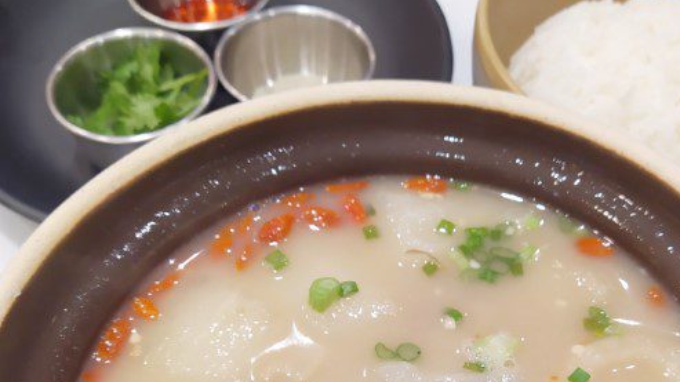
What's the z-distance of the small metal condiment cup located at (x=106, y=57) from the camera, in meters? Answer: 0.448 meters.
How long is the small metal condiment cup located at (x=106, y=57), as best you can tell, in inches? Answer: 2.4 inches.
